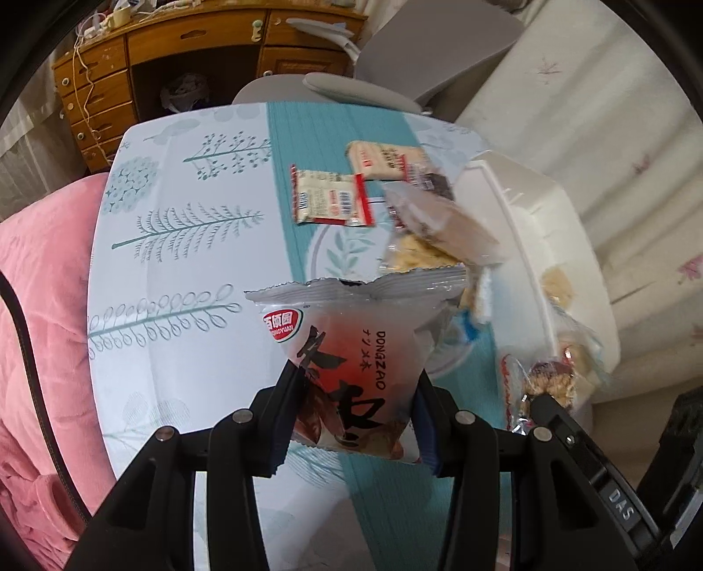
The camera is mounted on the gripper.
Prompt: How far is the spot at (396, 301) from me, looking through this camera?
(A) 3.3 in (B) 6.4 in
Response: (A)

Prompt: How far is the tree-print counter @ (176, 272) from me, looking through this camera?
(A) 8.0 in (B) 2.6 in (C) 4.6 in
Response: (A)

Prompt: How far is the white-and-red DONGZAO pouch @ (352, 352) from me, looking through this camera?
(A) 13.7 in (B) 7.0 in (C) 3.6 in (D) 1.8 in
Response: (C)

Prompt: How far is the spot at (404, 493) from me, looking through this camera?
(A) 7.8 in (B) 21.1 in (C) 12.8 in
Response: (A)

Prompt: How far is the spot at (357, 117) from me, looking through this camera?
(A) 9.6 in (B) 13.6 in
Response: (B)

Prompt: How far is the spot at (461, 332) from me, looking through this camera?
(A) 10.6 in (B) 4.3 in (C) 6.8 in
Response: (A)

